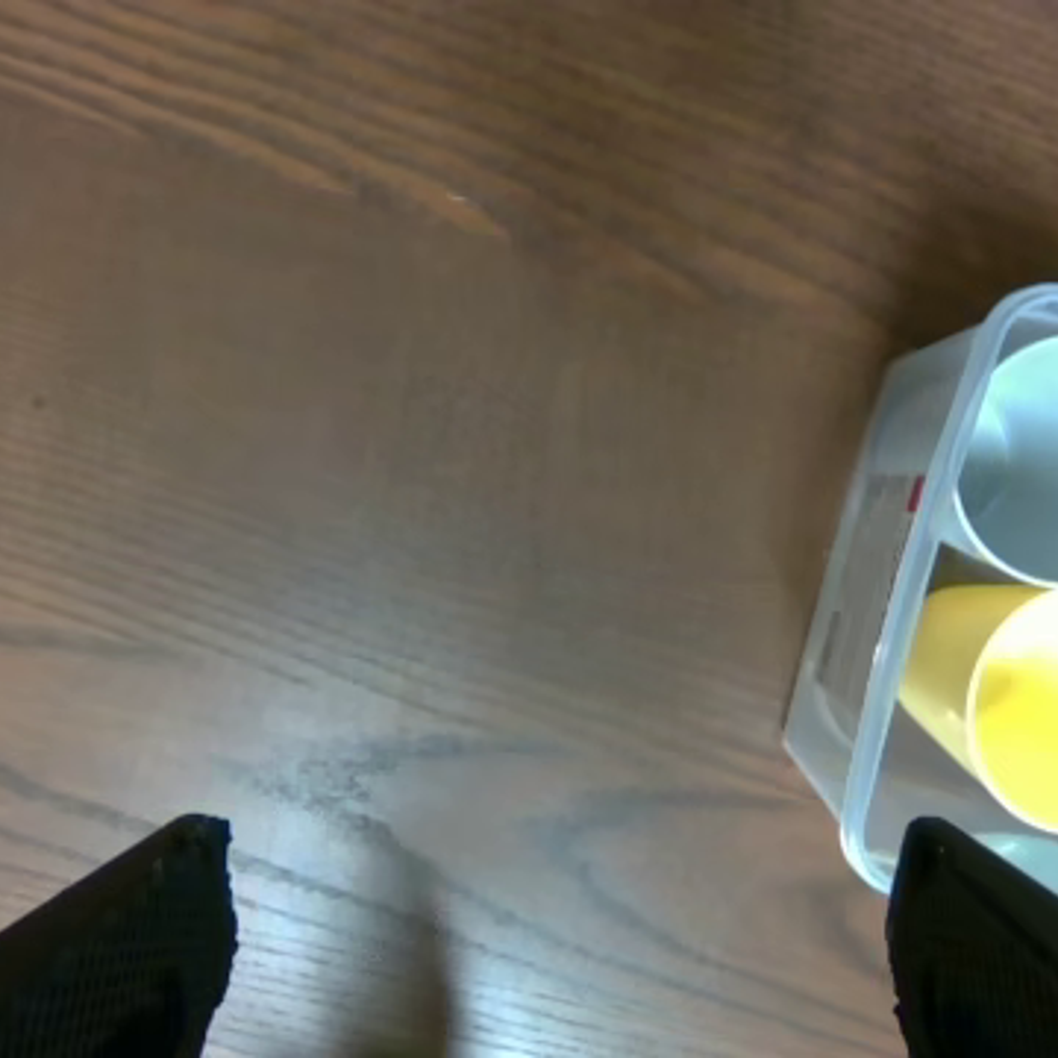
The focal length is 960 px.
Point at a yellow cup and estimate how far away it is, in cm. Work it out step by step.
Location: (1053, 686)
Edge pixels: (1045, 829), (1052, 591)
Size in pixels = √((1052 - 1045)² + (829 - 591)²) = 238 px
Physical size ≈ 7.4 cm
Depth = focal length × physical size / size in pixels = 960 × 7.4 / 238 = 29.8 cm
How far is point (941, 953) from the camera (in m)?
0.083
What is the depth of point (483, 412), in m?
0.358
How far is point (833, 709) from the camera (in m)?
0.322
